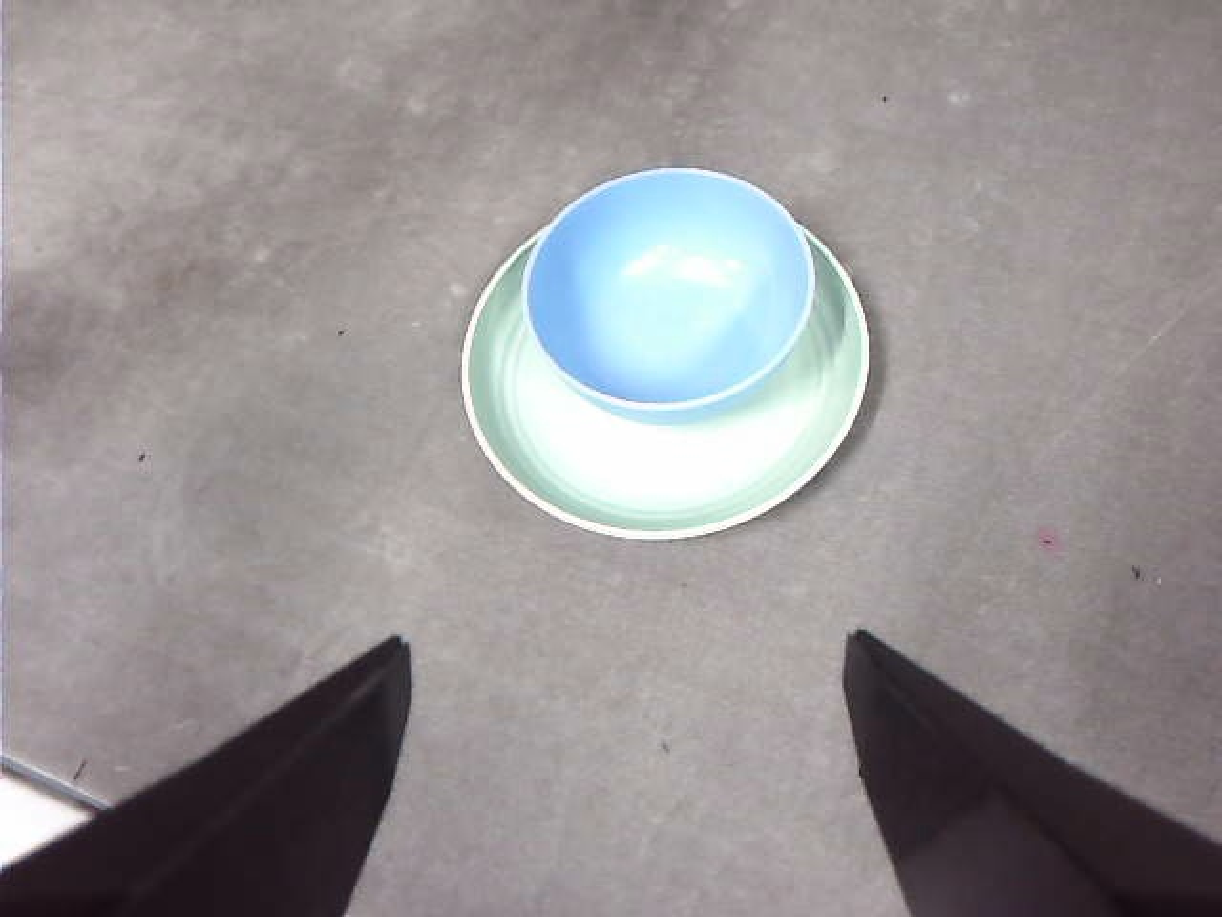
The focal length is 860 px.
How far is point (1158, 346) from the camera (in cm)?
42.4
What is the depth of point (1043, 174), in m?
0.475
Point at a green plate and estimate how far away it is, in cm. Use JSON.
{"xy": [608, 472], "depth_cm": 42.5}
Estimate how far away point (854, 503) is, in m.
0.408
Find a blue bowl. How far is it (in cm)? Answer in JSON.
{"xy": [669, 285], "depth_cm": 46.8}
